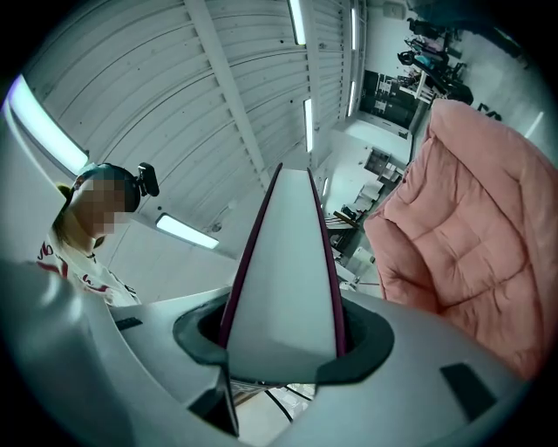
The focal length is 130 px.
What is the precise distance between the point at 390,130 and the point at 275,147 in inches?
170.52

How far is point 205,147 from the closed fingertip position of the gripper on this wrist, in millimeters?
2180

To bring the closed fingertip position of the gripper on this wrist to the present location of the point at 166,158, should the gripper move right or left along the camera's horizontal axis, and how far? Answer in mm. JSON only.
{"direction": "left", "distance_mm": 1476}

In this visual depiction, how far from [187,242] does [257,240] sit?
2.618 meters

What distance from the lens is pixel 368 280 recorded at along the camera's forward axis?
211.0cm

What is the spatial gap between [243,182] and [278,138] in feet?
3.990

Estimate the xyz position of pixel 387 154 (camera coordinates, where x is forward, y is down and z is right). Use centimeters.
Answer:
(315.2, -208.1, 327.2)

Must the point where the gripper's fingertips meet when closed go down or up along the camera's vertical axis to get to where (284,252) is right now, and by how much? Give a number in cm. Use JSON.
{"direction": "up", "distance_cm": 3.3}

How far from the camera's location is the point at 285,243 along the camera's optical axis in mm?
88

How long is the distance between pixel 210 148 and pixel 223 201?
3.332 feet

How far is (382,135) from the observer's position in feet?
10.807

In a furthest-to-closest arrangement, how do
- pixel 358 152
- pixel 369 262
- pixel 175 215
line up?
pixel 358 152, pixel 369 262, pixel 175 215

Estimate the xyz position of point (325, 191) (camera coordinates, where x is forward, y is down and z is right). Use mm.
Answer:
(5579, -1314, 1942)

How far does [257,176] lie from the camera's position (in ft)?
9.014

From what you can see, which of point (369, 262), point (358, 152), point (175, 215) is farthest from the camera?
point (358, 152)

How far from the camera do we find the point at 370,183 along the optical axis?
416.2cm

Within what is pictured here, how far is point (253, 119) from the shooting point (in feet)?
6.224

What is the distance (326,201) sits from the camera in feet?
18.277

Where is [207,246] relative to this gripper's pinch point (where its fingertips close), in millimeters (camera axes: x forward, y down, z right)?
(2058, 403, -1339)

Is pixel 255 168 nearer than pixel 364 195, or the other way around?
pixel 255 168

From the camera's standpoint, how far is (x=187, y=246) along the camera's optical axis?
82.31 inches

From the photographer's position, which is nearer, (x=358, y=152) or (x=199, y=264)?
(x=199, y=264)

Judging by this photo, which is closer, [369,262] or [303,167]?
[369,262]

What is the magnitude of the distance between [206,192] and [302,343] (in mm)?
2426

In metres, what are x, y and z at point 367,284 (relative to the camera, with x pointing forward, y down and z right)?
(2.049, 1.164, 1.588)

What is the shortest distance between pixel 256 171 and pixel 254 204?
813 millimetres

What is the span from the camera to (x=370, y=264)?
239.7cm
